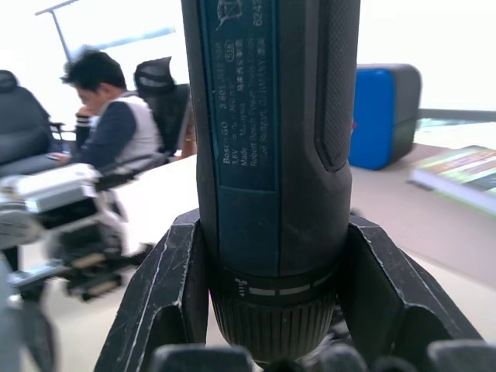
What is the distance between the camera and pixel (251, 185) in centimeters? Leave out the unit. 6.2
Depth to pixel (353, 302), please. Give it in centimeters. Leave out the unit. 7.4
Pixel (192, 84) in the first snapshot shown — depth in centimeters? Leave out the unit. 6.2
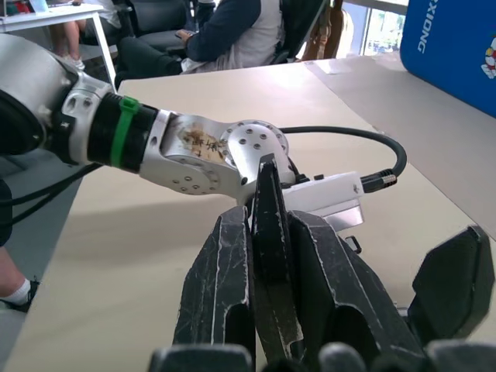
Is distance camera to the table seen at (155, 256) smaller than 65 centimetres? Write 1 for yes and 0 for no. 1
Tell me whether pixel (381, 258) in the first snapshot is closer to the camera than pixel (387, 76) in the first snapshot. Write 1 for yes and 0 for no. 1
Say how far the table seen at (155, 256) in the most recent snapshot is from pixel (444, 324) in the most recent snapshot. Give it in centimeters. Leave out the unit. 21.9
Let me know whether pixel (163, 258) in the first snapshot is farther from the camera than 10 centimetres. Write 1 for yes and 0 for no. 0
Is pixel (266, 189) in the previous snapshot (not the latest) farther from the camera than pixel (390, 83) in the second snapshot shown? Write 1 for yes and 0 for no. 0
